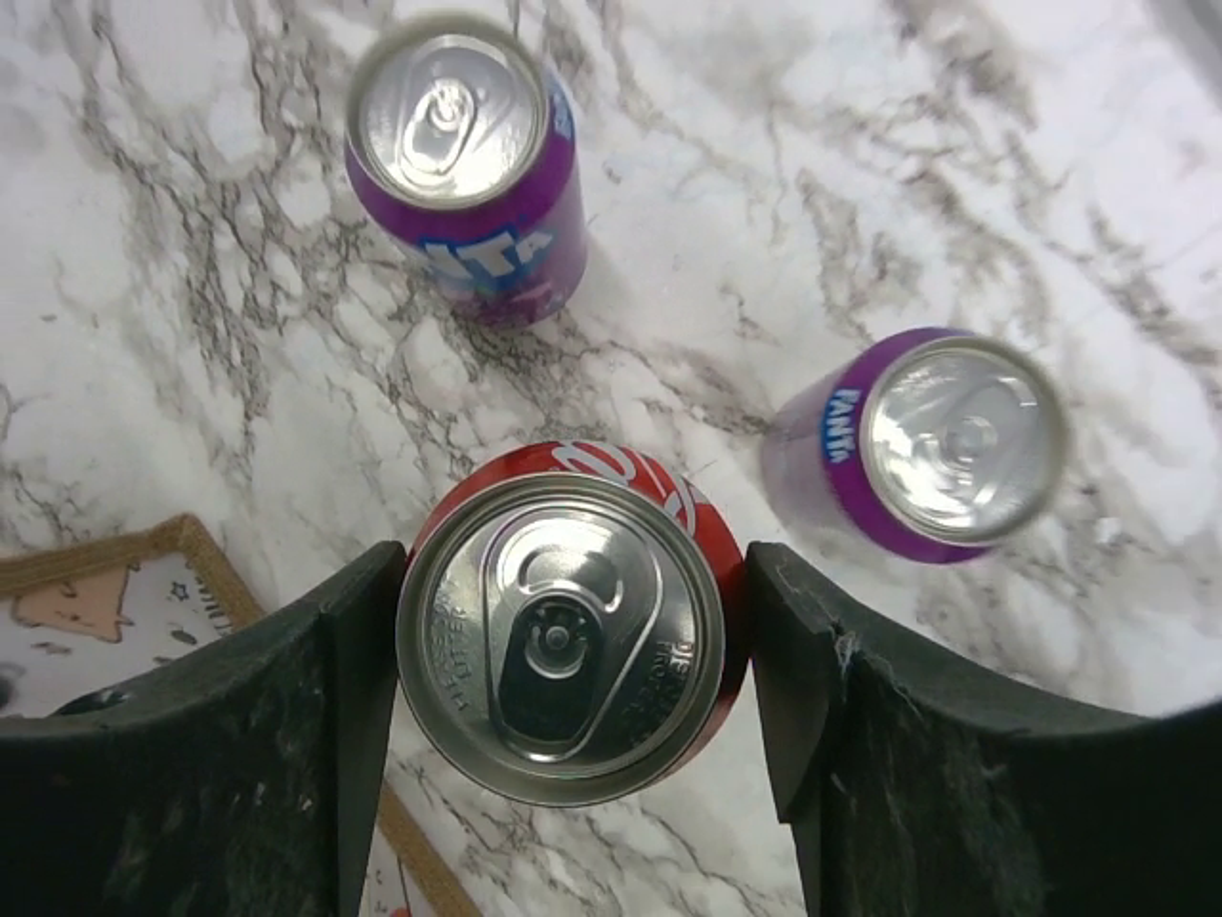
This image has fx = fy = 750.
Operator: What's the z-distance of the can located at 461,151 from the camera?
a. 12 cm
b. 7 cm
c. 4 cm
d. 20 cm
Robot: d
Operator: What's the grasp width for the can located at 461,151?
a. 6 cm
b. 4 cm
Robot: a
